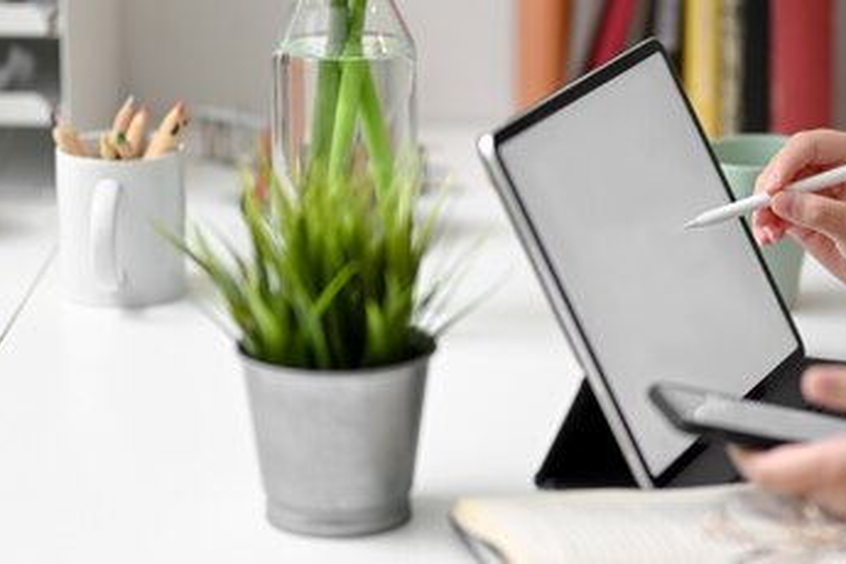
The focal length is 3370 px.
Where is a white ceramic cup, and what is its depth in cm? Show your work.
Location: (121, 229)
Edges: (94, 138), (131, 305)
Apparent size = sqrt((131 - 94)^2 + (305 - 138)^2) = 171 px
Actual size: about 10.9 cm
Distance from the camera = focal length * actual size / apparent size = 3370 * 10.9 / 171 = 214.8 cm
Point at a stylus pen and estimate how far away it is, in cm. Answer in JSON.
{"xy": [817, 182], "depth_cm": 198.3}
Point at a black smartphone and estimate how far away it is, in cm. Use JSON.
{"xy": [744, 418], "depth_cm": 173.2}
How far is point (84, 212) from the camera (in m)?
2.147
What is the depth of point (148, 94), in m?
2.806
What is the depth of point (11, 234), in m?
2.361
